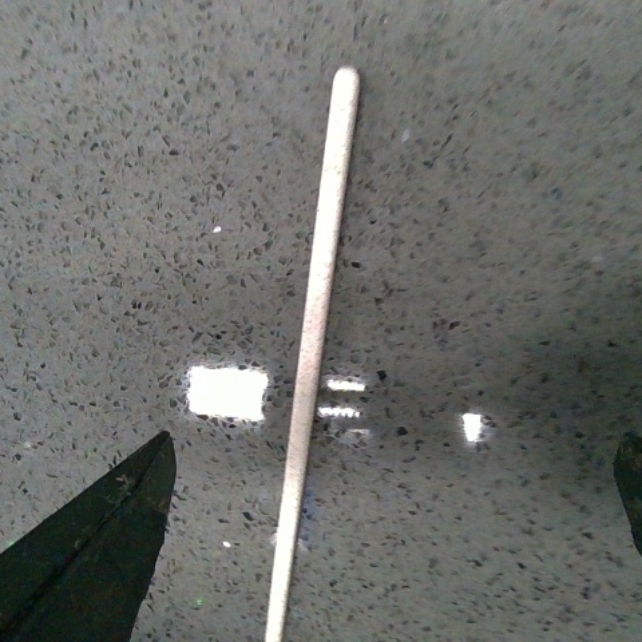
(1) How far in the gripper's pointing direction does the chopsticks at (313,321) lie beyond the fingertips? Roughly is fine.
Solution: Only counting the approach direction, the chopsticks at (313,321) is forward of the fingertip plane by 2 in.
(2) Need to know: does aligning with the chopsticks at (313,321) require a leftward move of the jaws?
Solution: Yes.
